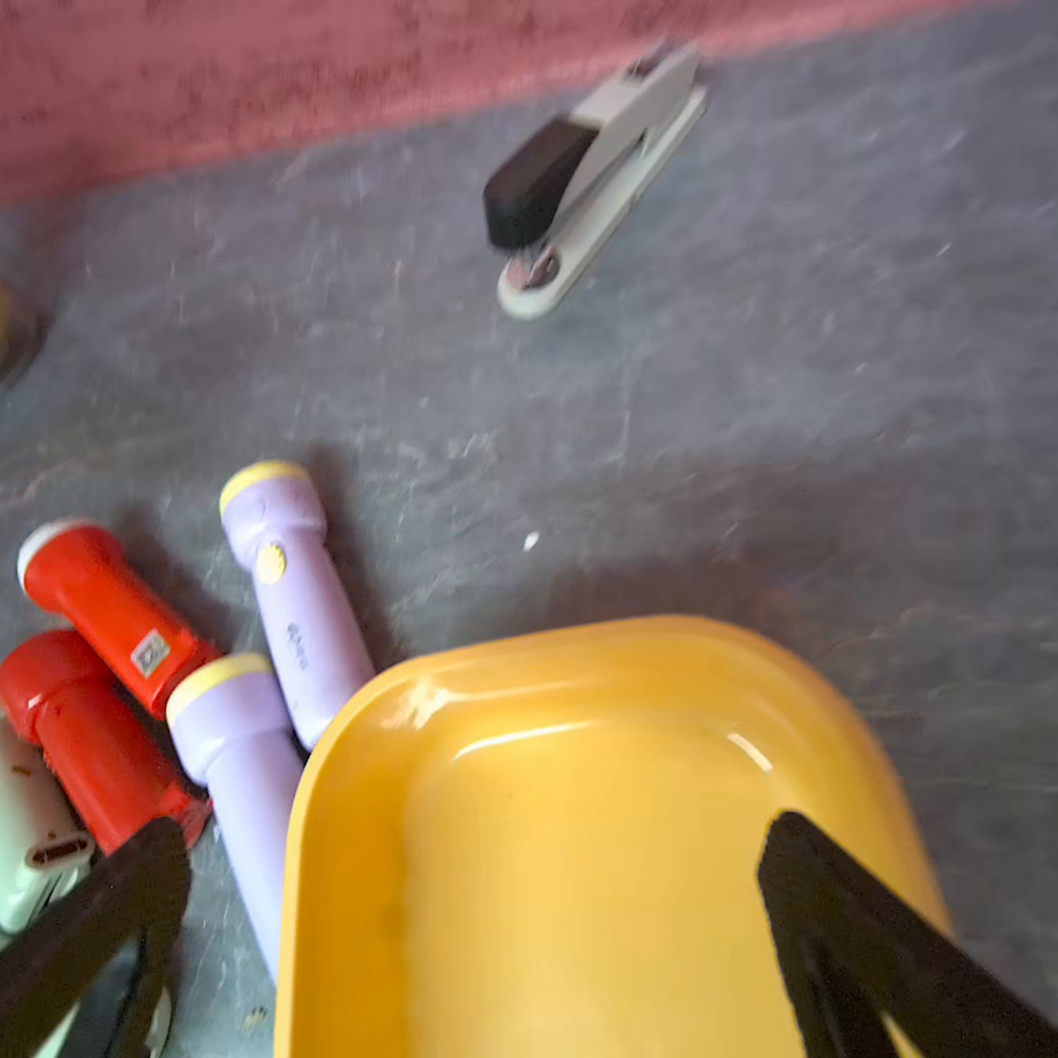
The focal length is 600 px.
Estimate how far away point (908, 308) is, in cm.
24.7
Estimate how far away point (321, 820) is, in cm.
18.0
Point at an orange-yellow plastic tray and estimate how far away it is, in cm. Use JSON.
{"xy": [543, 787], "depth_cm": 19.6}
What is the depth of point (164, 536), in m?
0.342
